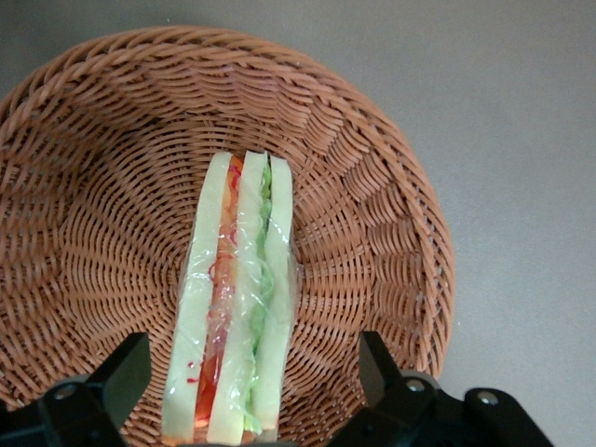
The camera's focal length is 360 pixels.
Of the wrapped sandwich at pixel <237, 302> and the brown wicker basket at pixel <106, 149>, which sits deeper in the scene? the brown wicker basket
